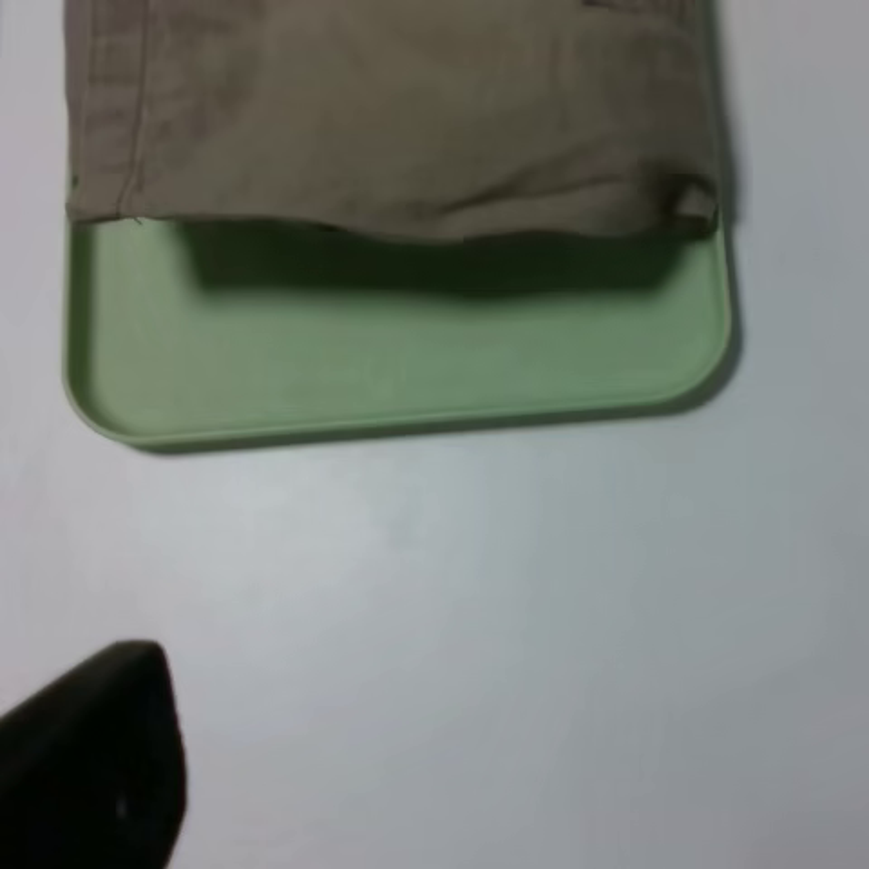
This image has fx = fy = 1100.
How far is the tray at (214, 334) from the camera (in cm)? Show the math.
Real size: about 25.9 cm
Edges: (67, 334), (728, 344)
Apparent size = sqrt((728 - 67)^2 + (344 - 334)^2) = 661 px
Depth = focal length * real size / apparent size = 1100 * 25.9 / 661 = 43.1 cm
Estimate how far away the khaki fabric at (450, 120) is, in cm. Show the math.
Real size: about 23.3 cm
Edges: (71, 120), (712, 120)
Apparent size = 712 - 71 = 641 px
Depth = focal length * real size / apparent size = 1100 * 23.3 / 641 = 40.0 cm
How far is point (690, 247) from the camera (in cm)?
43.4
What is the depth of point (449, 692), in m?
0.408
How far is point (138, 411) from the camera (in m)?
0.433
